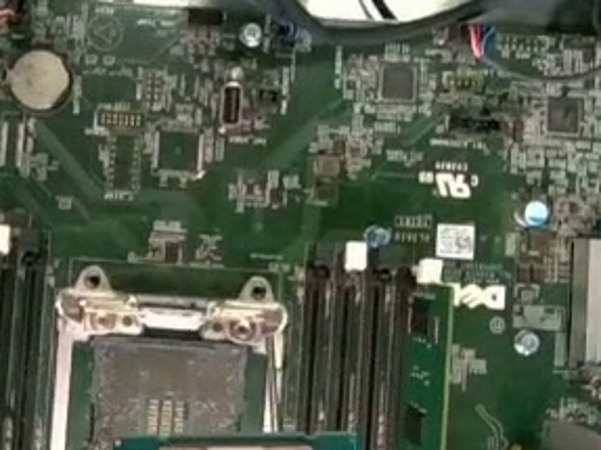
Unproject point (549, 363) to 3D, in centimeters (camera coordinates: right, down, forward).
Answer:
(8.3, 4.7, 29.8)

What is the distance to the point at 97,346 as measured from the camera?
0.893 ft

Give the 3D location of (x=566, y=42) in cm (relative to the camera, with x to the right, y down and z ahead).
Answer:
(9.2, -6.4, 30.1)

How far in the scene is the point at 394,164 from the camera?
292 mm

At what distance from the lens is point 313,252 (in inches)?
11.29

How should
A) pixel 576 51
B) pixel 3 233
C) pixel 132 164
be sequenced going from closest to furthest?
1. pixel 3 233
2. pixel 132 164
3. pixel 576 51

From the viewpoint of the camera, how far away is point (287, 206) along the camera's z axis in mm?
286

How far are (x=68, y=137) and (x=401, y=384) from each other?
0.14m

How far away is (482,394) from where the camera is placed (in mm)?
295

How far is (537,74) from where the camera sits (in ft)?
0.98

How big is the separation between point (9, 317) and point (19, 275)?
1.4 cm

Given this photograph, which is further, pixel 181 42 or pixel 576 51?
pixel 576 51

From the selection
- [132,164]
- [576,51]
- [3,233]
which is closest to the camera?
[3,233]

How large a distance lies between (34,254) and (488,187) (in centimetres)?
15.6

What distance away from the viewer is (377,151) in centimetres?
29.1

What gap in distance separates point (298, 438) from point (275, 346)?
4.90 inches

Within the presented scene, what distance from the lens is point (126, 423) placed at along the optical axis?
0.27 metres

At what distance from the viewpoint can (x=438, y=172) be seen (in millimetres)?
294

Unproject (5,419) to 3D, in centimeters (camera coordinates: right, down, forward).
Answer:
(-9.8, 6.5, 26.9)

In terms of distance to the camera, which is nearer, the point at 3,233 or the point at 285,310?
the point at 3,233

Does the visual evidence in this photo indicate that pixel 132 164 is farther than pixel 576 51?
No

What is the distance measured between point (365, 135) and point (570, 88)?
74 mm

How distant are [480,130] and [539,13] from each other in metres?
0.06
